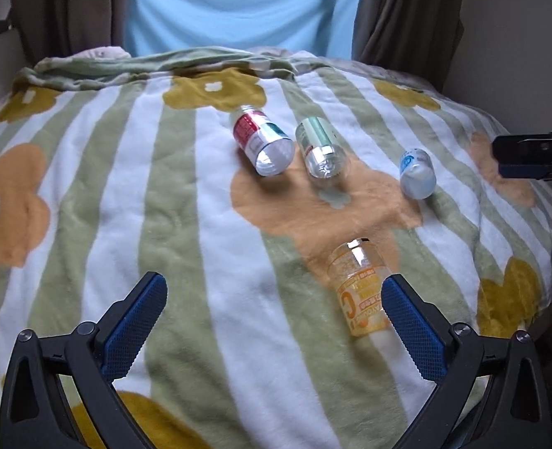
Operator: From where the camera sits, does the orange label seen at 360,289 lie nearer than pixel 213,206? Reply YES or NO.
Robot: YES
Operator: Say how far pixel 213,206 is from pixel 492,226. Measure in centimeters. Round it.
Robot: about 48 cm
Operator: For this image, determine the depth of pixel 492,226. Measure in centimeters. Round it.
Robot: about 35 cm
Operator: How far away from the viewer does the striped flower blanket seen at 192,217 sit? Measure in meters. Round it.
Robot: about 0.30 m
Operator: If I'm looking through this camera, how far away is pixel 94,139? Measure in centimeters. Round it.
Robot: about 35 cm
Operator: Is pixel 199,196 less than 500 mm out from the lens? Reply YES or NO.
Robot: YES
